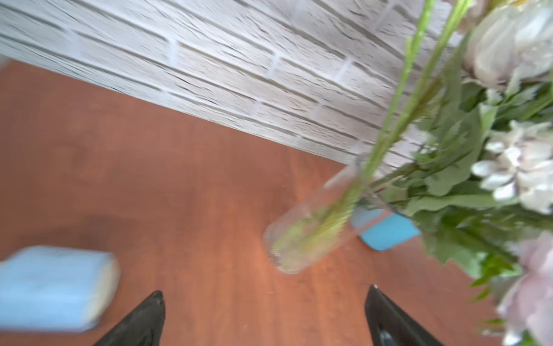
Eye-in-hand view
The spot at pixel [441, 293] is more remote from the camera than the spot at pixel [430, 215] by 0.307 m.
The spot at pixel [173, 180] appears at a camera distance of 0.323 m.
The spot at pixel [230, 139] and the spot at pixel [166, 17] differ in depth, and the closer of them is the spot at pixel [166, 17].
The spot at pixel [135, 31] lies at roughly 0.328 m from the camera.
